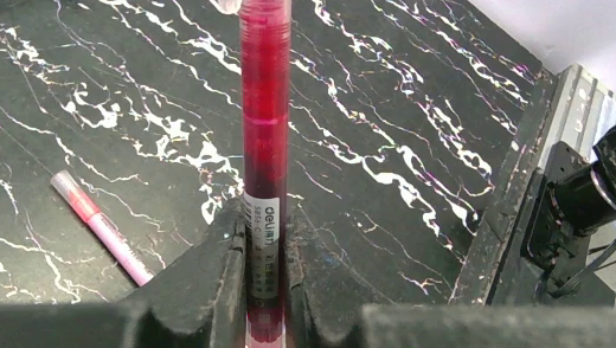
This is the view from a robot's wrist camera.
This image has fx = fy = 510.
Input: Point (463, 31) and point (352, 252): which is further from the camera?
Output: Point (463, 31).
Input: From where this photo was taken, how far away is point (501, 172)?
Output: 58.1cm.
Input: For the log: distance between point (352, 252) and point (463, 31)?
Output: 40.2cm.
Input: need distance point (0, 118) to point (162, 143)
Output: 11.7cm.
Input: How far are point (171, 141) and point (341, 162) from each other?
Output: 16.0cm.
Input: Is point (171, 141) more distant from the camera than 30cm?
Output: Yes.
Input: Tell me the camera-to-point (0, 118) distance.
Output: 34.9cm.
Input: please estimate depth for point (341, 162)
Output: 48.0cm.
